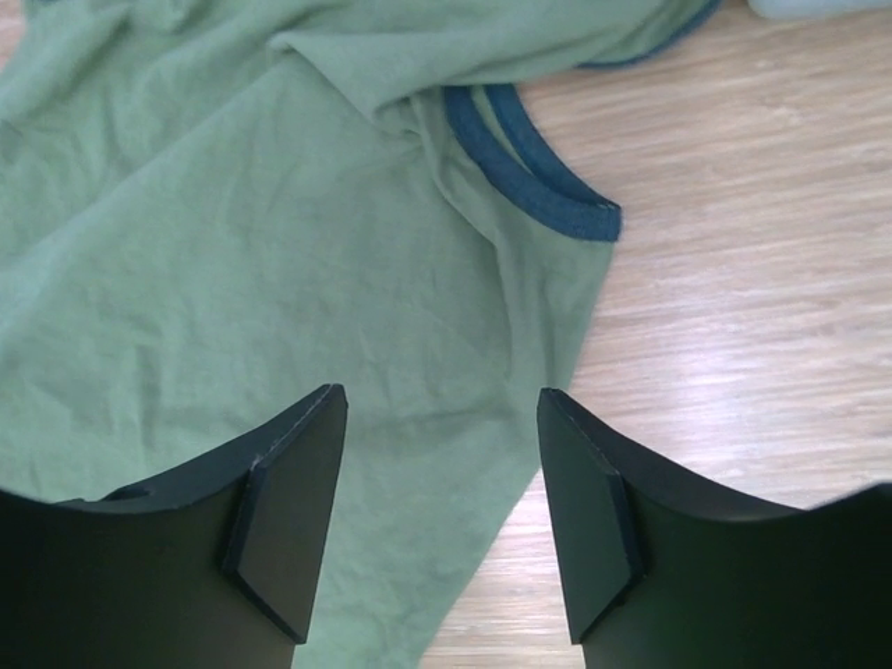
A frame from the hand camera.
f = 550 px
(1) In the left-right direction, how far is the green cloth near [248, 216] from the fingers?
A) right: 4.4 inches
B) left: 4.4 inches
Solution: B)
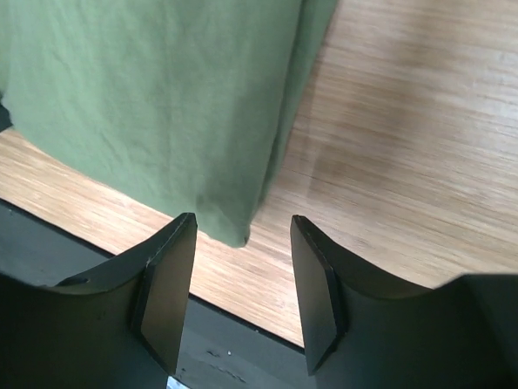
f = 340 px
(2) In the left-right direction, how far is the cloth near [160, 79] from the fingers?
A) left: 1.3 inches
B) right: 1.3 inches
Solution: A)
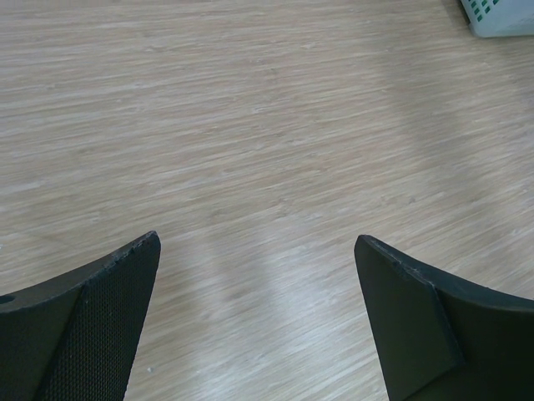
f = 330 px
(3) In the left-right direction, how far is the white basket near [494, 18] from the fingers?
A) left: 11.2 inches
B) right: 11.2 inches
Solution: B)
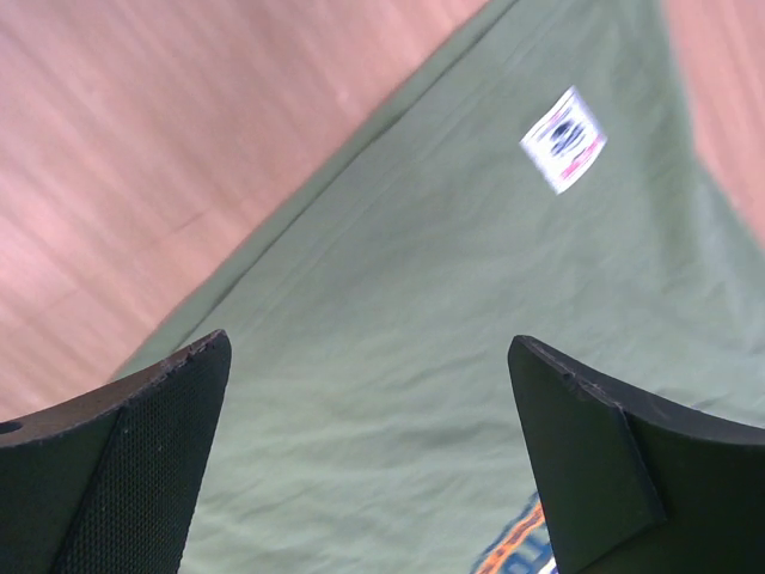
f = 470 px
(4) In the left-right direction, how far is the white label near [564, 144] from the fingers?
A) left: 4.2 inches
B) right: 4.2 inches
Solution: B)
